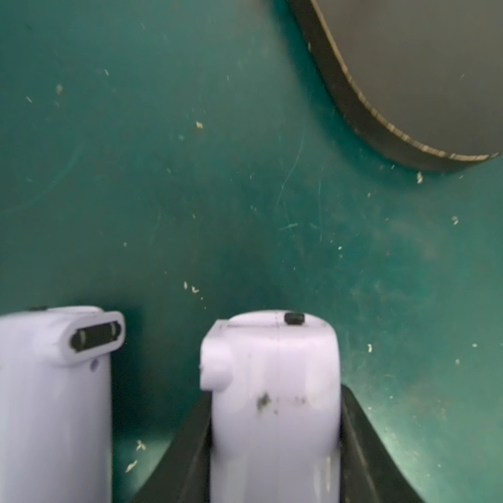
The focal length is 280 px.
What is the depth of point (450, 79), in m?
0.12
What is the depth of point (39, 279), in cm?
11.0
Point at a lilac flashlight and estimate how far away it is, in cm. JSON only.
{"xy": [273, 361], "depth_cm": 7.2}
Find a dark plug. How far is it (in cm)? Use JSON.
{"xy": [94, 338], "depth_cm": 9.1}
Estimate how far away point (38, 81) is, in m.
0.12
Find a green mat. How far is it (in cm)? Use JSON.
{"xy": [136, 173], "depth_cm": 11.8}
